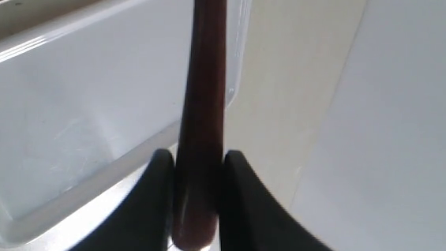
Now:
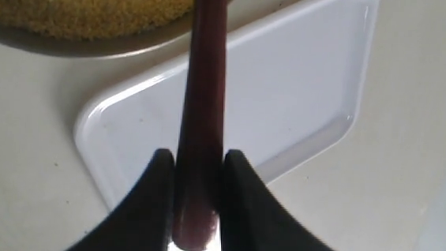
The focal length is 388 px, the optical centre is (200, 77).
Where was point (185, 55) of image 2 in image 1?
[47, 25]
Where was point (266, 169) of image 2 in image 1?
[150, 146]
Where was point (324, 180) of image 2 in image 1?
hidden
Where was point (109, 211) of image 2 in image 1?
out of view
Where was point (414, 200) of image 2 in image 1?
[290, 163]
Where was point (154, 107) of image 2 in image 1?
[12, 85]
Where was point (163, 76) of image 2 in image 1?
[20, 49]
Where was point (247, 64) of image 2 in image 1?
[123, 36]
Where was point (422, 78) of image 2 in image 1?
[295, 51]
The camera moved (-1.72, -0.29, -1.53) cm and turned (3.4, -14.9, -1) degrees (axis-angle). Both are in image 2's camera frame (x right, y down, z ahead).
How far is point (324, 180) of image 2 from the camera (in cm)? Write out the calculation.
Match in image 1: hidden, so can't triangulate
Depth by eye ~ 48.2 cm
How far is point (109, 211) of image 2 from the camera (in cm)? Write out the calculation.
Match in image 1: out of view, so can't triangulate
Depth by eye ~ 31.3 cm
